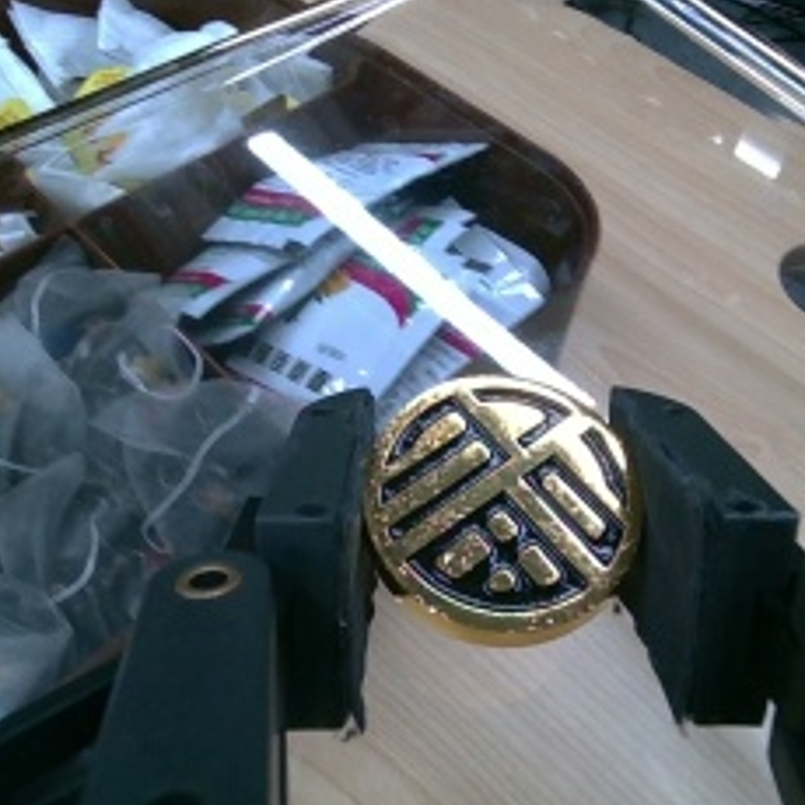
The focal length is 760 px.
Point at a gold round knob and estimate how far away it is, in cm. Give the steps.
Position in the image: (502, 491)
Edge pixels: (502, 379), (502, 642)
Size in pixels = 642 - 379 = 263 px
True size ~ 3.2 cm
Distance from the camera = focal length * true size / size in pixels = 760 * 3.2 / 263 = 9.2 cm
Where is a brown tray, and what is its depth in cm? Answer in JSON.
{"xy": [512, 183], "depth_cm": 26.9}
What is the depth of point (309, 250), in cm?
23.9
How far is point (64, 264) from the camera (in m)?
0.230
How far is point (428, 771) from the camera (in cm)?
20.1
